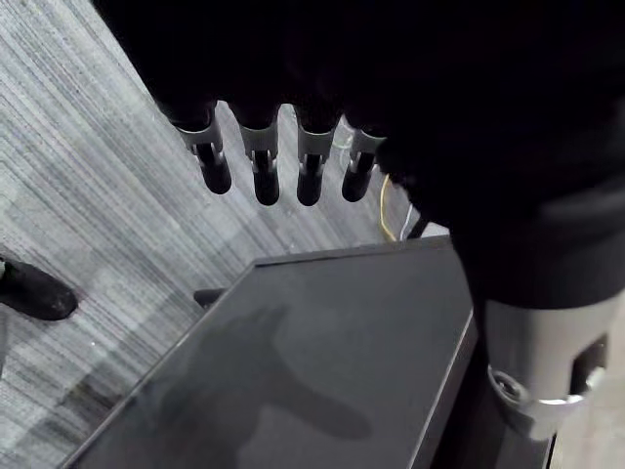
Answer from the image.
**Question:** Determine whether point [154, 115] is located at a distance greater than 900 mm from the camera. Write 1 for yes and 0 for no.
**Answer:** 0

**Question:** Let me know the depth of the striped grey carpet at [88, 254].
**Answer:** 539 mm

**Question:** If I'm looking through this camera, how far away is point [200, 264]?
**Answer:** 665 mm

**Question:** Compute the depth of point [126, 70] in camera coordinates.
**Answer:** 582 mm

**Question:** Point [126, 70] from the striped grey carpet at [88, 254], distance?
**Answer:** 368 mm

**Question:** What's farther from the viewpoint: point [8, 252] or point [177, 325]?
**Answer:** Point [177, 325]

**Question:** Depth of point [314, 107] from the viewer?
**Answer:** 85 mm

**Question:** From where this photo was taken, how far away is point [94, 195]?
**Answer:** 546 mm

